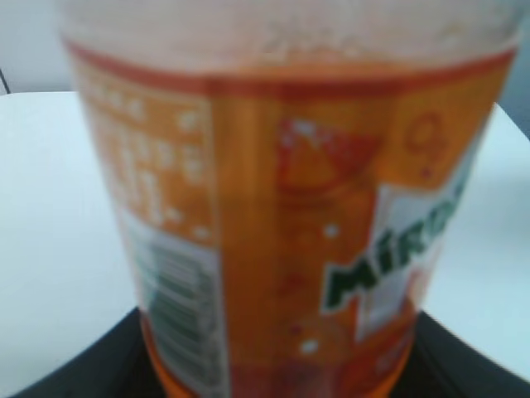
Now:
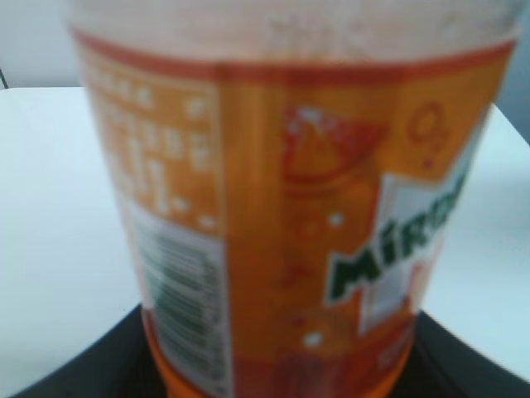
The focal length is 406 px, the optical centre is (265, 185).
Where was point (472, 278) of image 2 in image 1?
[472, 278]
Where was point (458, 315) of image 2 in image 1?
[458, 316]
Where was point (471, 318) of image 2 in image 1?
[471, 319]
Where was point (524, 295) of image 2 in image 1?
[525, 295]
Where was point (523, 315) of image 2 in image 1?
[525, 315]
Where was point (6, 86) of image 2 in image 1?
[8, 91]
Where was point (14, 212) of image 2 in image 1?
[13, 216]
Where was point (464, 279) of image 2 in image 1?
[465, 279]
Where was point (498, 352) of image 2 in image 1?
[498, 353]
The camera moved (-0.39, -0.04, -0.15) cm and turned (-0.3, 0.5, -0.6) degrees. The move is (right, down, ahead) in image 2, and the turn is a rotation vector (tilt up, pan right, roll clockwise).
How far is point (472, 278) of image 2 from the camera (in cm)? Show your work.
Same point in image 1: (472, 278)
Lens distortion: small
Corrected for the turn = (472, 278) rotated by (0.3, -0.5, 0.6) degrees = (466, 277)
Parallax in x = 466 - 472 = -6 px, too small to triangulate
Depth by eye ≈ 23.5 cm
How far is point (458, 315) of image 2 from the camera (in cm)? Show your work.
Same point in image 1: (458, 316)
Lens distortion: small
Corrected for the turn = (458, 316) rotated by (0.3, -0.5, 0.6) degrees = (452, 315)
Parallax in x = 452 - 458 = -6 px, too small to triangulate
Depth by eye ≈ 21.5 cm
